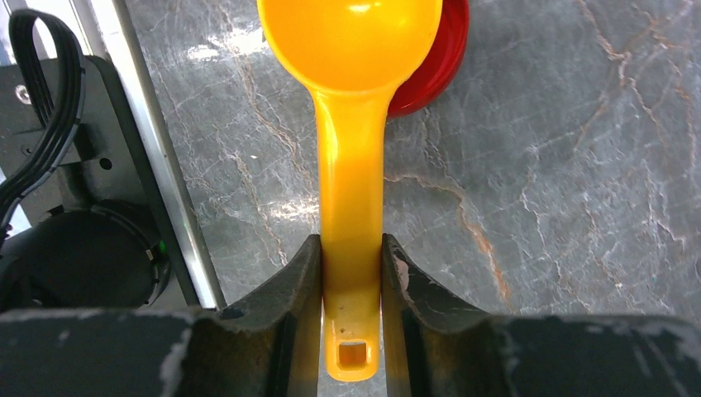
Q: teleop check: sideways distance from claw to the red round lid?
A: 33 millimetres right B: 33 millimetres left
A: A: 33 millimetres right
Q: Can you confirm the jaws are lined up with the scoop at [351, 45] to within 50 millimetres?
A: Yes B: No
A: B: No
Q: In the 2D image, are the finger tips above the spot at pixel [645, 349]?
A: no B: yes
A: B: yes
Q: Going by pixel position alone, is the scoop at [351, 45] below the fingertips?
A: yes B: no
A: B: no
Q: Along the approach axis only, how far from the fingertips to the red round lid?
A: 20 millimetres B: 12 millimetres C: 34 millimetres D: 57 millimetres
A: D: 57 millimetres
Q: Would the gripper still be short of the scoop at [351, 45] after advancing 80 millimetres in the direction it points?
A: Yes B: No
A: B: No
